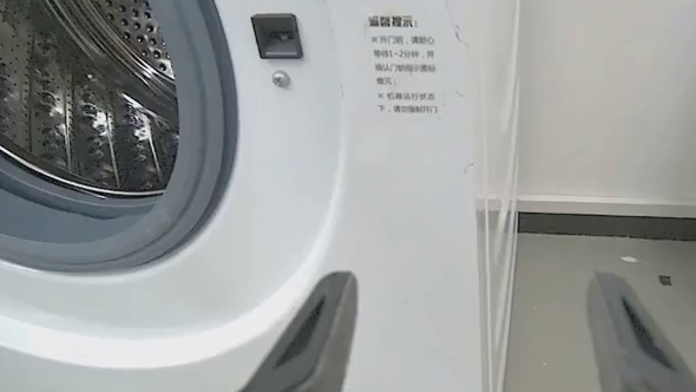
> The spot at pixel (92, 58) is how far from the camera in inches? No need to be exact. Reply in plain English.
Maybe 32 in.
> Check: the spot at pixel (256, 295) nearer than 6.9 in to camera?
No
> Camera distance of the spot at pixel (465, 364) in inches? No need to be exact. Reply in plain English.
Approximately 15 in.
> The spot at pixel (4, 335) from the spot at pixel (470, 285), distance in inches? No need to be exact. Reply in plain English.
It's about 15 in.
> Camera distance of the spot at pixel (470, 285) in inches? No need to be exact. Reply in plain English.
13 in, roughly.
